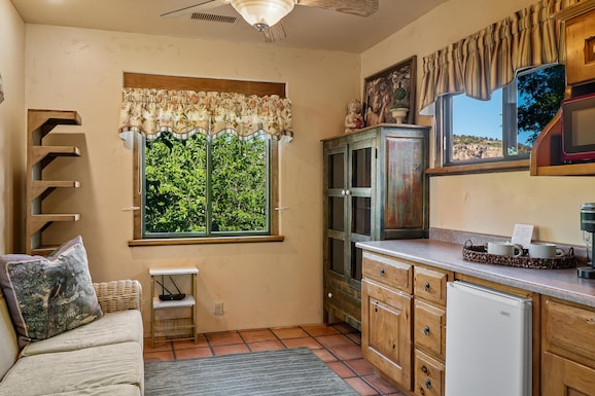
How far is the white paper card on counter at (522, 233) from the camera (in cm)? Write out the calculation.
Edge pixels: (528, 224), (523, 247)
Actual size ~ 13.5 cm
Size in pixels = sqrt((528 - 523)**2 + (247 - 224)**2) = 24 px
Focal length ~ 480 px
Depth = focal length * actual size / size in pixels = 480 * 13.5 / 24 = 270.0 cm
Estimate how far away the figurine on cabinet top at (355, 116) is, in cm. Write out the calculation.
Edge pixels: (351, 100), (355, 130)
Actual size ~ 28.1 cm
Size in pixels = sqrt((355 - 351)**2 + (130 - 100)**2) = 30 px
Depth = focal length * actual size / size in pixels = 480 * 28.1 / 30 = 449.6 cm
